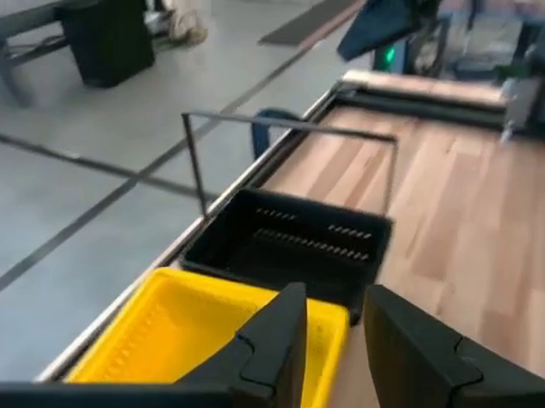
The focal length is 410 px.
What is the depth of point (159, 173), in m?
2.298
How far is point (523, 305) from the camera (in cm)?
42.0
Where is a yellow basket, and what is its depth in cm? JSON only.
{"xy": [178, 322], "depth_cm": 33.4}
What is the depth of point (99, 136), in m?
2.651
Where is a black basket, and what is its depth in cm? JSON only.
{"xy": [280, 239], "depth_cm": 42.6}
